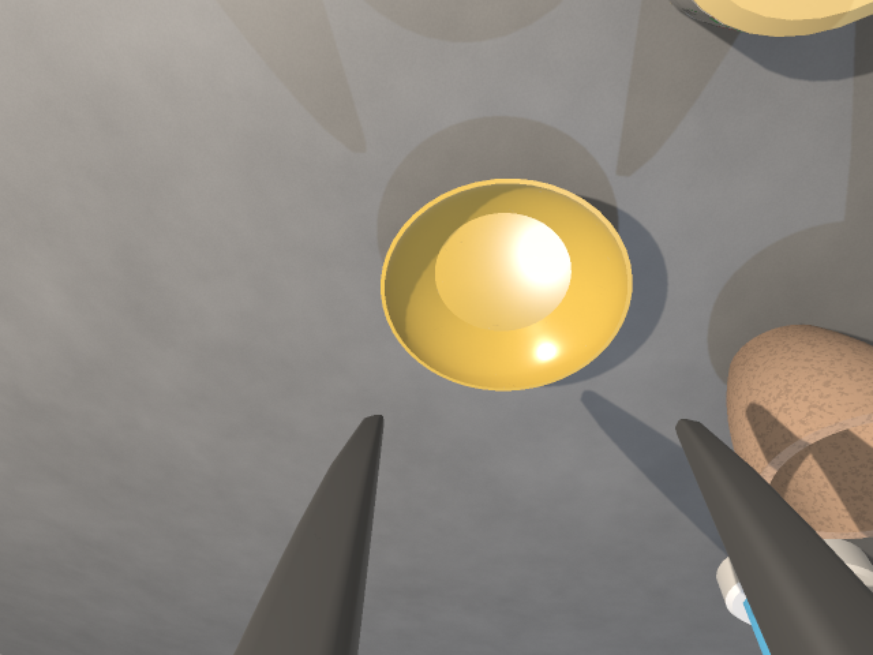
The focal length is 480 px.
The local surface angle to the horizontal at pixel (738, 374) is 71°.
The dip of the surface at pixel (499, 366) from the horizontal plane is 46°.
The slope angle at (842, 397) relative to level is 87°.
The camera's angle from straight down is 37°.
